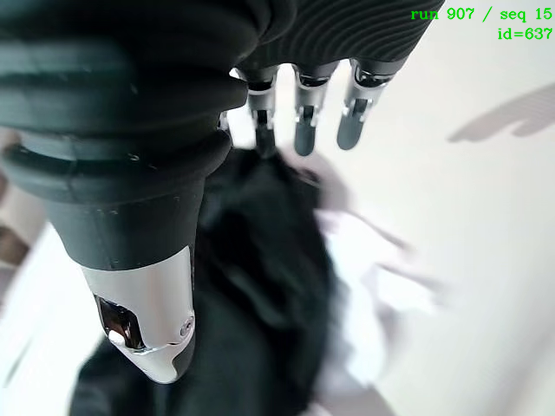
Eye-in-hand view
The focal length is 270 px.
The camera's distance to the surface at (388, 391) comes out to 0.229 m.
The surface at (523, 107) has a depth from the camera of 0.238 m.
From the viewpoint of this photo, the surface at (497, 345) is 0.202 m away.
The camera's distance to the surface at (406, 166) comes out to 0.271 m.
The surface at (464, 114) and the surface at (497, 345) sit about 0.203 m from each other.
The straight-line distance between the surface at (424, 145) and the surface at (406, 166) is 0.027 m.
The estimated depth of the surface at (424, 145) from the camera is 0.270 m.
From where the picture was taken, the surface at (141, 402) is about 0.253 m away.
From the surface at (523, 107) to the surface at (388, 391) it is 0.273 m.
